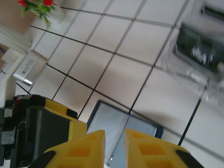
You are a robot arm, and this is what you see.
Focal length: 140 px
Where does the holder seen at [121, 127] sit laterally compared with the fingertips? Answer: right: 14 millimeters
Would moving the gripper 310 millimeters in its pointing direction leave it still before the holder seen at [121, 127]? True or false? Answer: false
